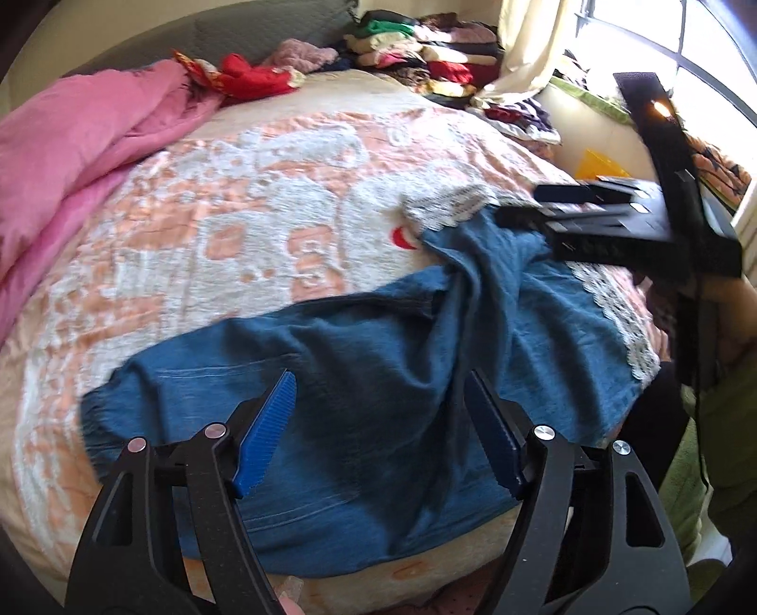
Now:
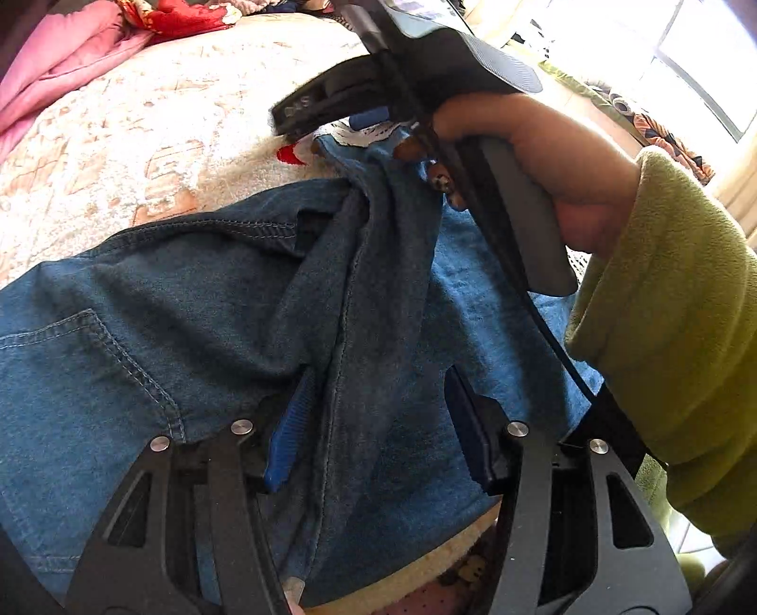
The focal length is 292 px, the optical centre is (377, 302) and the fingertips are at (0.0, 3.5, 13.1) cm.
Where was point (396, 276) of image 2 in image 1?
[492, 331]
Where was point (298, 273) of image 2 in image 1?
[432, 331]
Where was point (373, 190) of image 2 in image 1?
[472, 271]
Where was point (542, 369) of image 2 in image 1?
[583, 388]
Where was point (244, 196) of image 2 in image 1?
[382, 277]
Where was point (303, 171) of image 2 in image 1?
[416, 256]
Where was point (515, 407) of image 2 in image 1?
[563, 415]
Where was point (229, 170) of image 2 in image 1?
[360, 253]
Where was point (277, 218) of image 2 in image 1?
[420, 296]
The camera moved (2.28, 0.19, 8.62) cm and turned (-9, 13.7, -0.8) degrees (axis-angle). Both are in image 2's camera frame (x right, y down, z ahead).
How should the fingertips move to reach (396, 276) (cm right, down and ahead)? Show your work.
In image 1: (492, 331)
Lens distortion: too large to triangulate
Estimated depth ≈ 12.9 cm
Right of the camera = (x - centre x) · depth / focal length = (396 - 377) · 12.9 / 292 = 0.8 cm
Down from the camera = (y - centre y) · depth / focal length = (276 - 302) · 12.9 / 292 = -1.1 cm
From the fingertips = (right, down, depth) - fingertips = (0.8, -1.1, 12.9) - (0.0, 3.5, 13.1) = (0.8, -4.6, -0.2) cm
Between the fingers? no
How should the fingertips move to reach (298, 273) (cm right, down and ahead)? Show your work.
In image 1: (432, 331)
Lens distortion: small
With the camera's turn undone = (432, 331) rotated by (9, -13.7, 0.8) degrees = (361, 285)
Disparity in x = 361 - 298 = 63 px
Pixels from centre = 361 - 377 = -16 px
Depth = (focal length · move right - pixels from centre · move ahead) / disparity = (292 · 2.28 - (-16) · 8.62) / 63 = (665.76 - (-137.92)) / 63 = 803.68 / 63 = 12.8 cm
Right of the camera = (x - centre x) · depth / focal length = (298 - 377) · 12.8 / 292 = -3.5 cm
Down from the camera = (y - centre y) · depth / focal length = (273 - 302) · 12.8 / 292 = -1.3 cm
From the fingertips = (right, down, depth) - fingertips = (-3.5, -1.3, 12.8) - (0.0, 3.5, 13.1) = (-3.5, -4.8, -0.3) cm
Between the fingers? no
